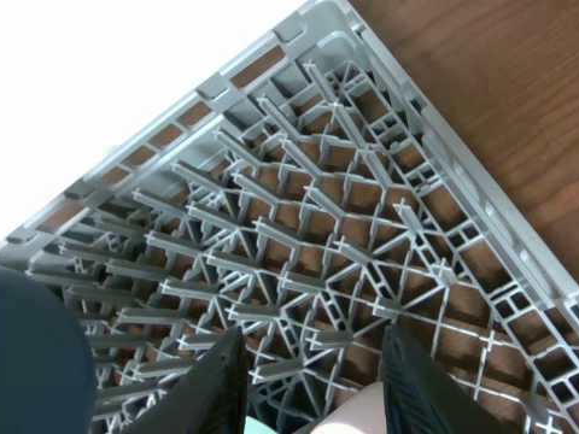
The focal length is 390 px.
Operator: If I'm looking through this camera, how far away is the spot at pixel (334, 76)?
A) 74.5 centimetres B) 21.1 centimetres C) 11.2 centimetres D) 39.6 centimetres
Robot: D) 39.6 centimetres
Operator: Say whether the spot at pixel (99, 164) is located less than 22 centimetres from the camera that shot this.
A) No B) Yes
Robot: A) No
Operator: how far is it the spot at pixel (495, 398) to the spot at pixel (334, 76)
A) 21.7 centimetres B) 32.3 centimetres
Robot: B) 32.3 centimetres
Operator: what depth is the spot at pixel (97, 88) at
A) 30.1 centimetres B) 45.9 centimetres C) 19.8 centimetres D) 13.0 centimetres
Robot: B) 45.9 centimetres
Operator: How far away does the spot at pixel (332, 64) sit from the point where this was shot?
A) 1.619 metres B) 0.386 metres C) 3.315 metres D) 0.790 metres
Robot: B) 0.386 metres
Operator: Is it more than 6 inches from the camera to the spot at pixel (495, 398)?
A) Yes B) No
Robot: A) Yes
